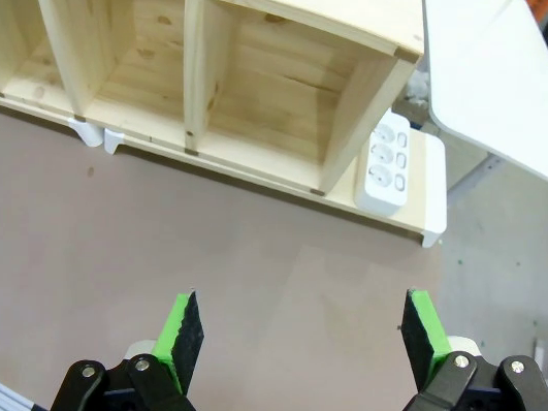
**Question:** Tell me the distance from the camera to the white table at (x=498, y=76). No need to be exact.
**Answer:** approximately 92 centimeters

**Question:** How far away from the viewer does the white power strip at (x=385, y=165) sit? No need to be exact.
**Answer:** approximately 54 centimeters

**Question:** distance from camera to the surface at (x=336, y=13)? No need to be exact.
**Answer:** approximately 28 centimeters

**Question:** Kindly provide the distance between the white power strip at (x=385, y=165) and the white table at (x=498, y=76). No need to be exact.
**Answer:** approximately 70 centimeters

**Question:** From where this photo was taken, how far away is the surface at (x=43, y=201)? No need to be exact.
**Answer:** approximately 50 centimeters

**Question:** How far away does the surface at (x=479, y=259) sit from the point where this was shot? No need to be exact.
**Answer:** approximately 172 centimeters

